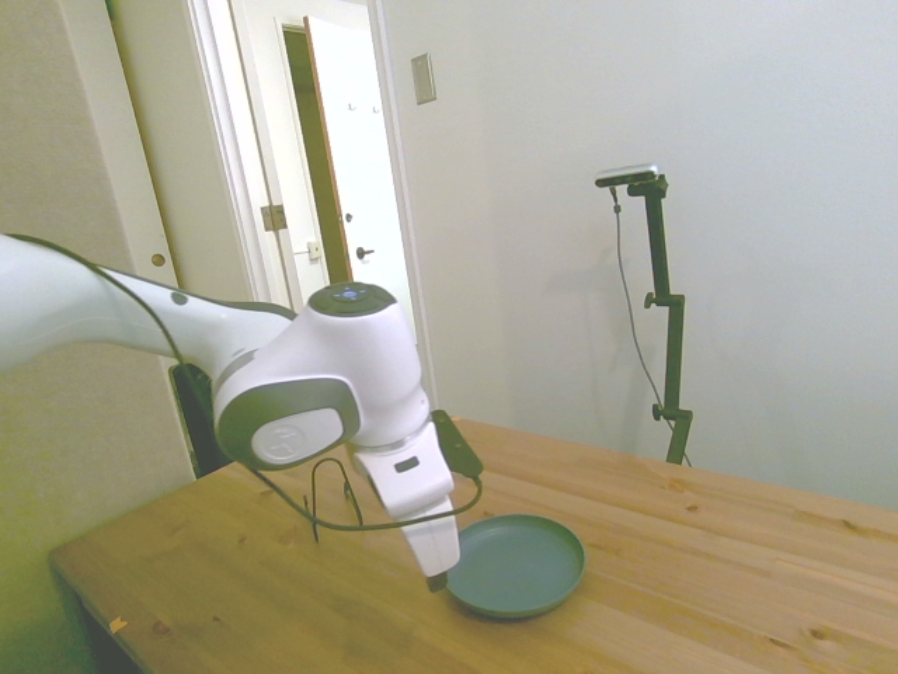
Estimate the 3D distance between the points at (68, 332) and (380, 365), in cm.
23.1
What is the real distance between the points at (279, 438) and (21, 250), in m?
0.21
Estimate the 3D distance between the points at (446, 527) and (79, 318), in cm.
33.7
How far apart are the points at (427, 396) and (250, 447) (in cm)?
16.3
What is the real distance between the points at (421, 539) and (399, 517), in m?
0.03
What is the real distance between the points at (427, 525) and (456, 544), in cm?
3.8
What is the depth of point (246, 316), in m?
0.51
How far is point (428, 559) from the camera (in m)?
0.49
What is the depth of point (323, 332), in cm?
43.0
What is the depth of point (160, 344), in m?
0.48
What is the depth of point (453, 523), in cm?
48.4
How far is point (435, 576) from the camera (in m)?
0.57
